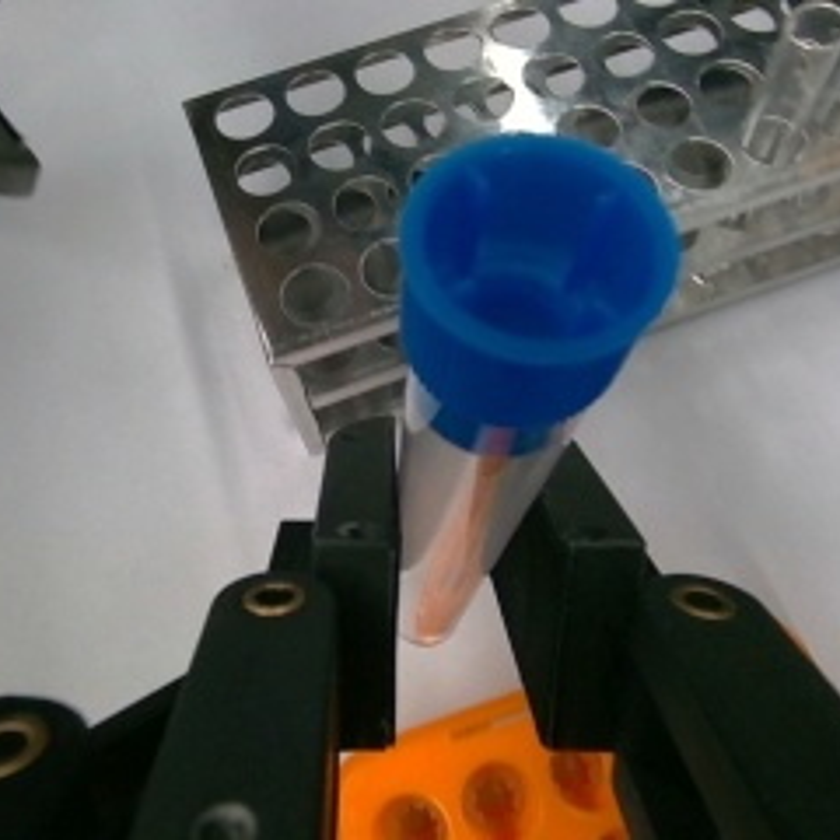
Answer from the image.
Question: For the metal rack @ (x=631, y=75) to end up horizontally centred in the image, which way sideways does it need to move?
Answer: Left.

Question: On screen, must the blue cap @ (x=533, y=229) move down or up to reach the metal rack @ (x=631, y=75)?
Answer: Up.

Question: The blue cap @ (x=533, y=229) narrower than 3 cm?
Answer: Yes.

Question: Which is it for the blue cap @ (x=533, y=229) to reach the metal rack @ (x=631, y=75): farther from the camera, or closer to it?
Answer: Farther.

